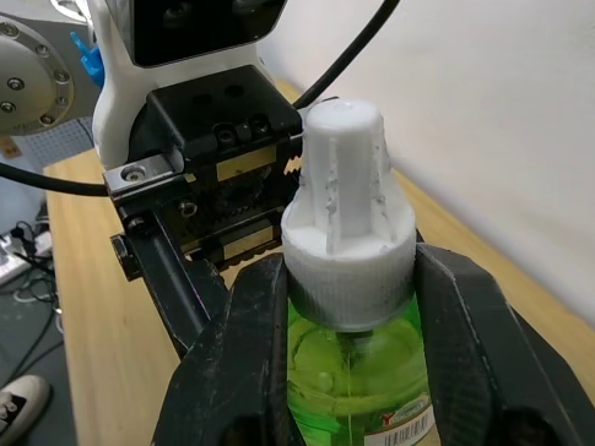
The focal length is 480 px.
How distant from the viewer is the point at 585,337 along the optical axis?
0.277m

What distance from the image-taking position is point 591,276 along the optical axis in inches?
11.28

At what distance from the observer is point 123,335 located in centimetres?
34.7

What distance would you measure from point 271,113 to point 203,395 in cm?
8.9

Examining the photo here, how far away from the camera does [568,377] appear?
6.2cm

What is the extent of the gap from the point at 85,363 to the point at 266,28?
0.294 meters

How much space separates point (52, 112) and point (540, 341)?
180 mm

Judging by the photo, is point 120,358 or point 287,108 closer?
point 287,108

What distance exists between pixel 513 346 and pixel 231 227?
10.0 centimetres

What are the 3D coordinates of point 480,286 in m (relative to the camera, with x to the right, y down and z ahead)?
(0.029, 0.010, 0.076)

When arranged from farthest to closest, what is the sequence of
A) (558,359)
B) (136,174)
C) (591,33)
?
1. (591,33)
2. (136,174)
3. (558,359)

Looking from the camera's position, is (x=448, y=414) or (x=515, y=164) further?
(x=515, y=164)

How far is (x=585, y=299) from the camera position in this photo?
291mm

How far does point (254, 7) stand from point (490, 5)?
21.2 centimetres

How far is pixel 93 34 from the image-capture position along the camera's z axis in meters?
0.148

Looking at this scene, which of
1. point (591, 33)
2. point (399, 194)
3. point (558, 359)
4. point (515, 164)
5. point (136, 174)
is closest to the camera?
point (558, 359)

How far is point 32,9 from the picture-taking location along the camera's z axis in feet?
0.511

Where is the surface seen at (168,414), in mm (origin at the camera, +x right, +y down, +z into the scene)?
(-17, 25, 62)

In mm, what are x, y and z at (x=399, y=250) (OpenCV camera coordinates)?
(18, 5, 85)

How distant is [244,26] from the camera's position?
0.121 m

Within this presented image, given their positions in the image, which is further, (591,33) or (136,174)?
(591,33)

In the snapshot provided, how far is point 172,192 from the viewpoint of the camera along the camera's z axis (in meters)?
0.130

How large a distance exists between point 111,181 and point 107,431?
0.231m
